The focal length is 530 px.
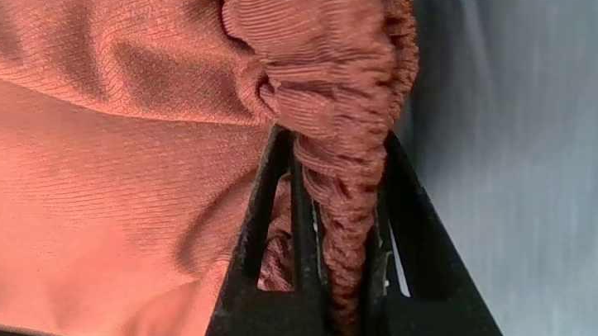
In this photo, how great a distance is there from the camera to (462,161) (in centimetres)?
11.7

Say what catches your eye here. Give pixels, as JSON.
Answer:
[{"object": "gathered waistband", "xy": [330, 121]}]

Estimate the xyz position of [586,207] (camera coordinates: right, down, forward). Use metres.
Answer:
(0.060, 0.008, 0.113)

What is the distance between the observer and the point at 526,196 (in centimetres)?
11.6

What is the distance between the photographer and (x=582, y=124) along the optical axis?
104 millimetres

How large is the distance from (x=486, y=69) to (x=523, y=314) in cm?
6.7

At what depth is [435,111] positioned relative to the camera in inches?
4.49

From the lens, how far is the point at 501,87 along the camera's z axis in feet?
0.348

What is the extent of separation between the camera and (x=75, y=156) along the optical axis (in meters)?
0.143

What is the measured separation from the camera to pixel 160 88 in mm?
125

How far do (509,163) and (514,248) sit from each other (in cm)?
2.3

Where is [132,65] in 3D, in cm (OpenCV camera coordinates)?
(-4.0, -2.4, 12.4)

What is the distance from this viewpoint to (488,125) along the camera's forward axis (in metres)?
0.111

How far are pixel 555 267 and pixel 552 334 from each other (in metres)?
0.024
